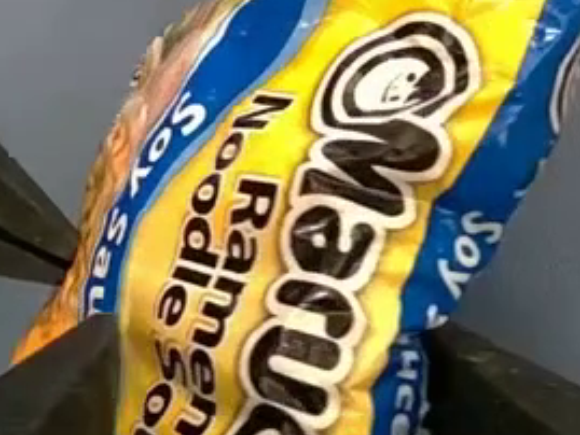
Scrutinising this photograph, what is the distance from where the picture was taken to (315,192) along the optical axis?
0.090 metres

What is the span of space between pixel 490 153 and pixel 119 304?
0.190 ft

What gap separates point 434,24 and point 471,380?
0.146 ft

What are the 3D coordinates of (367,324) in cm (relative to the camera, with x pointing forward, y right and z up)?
(8.3, 0.9, -1.2)

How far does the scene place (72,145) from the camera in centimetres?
21.2

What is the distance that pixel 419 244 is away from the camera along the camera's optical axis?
8.5 cm

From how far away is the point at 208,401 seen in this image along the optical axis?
8.9 centimetres

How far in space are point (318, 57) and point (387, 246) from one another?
1.25 inches

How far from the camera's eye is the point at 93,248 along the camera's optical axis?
12.4cm

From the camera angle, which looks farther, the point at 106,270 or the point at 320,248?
the point at 106,270

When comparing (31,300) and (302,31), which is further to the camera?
(31,300)

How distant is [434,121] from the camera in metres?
0.086

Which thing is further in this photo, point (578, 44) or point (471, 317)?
point (471, 317)

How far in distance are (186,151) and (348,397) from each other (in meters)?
0.048

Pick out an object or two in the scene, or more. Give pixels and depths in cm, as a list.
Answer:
- soy-sauce packet [279,257]: 8.9 cm

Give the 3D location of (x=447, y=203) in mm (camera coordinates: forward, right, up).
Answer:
(86, 18, 2)

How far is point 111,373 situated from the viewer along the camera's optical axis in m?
0.094

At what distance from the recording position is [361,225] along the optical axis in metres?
0.086
